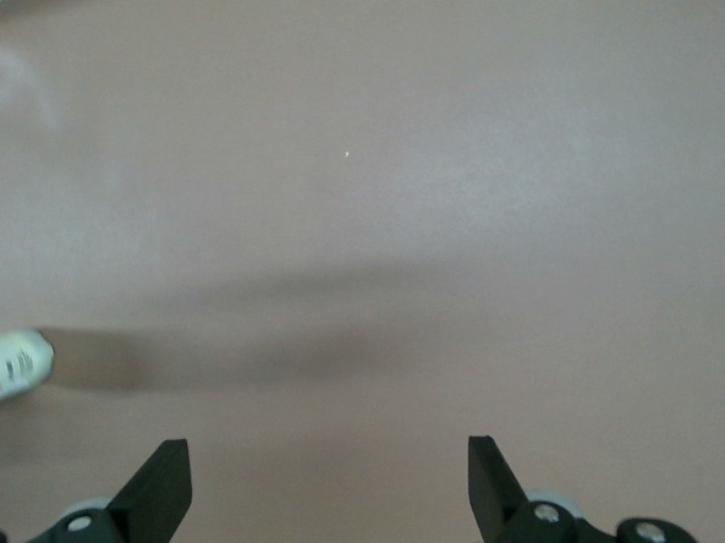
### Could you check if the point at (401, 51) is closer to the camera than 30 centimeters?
No

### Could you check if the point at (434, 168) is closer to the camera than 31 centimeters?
No

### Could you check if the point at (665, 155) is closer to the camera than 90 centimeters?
Yes

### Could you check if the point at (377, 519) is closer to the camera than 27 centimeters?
No

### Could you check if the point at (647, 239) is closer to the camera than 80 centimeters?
Yes

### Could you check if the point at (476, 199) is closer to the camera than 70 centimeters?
Yes

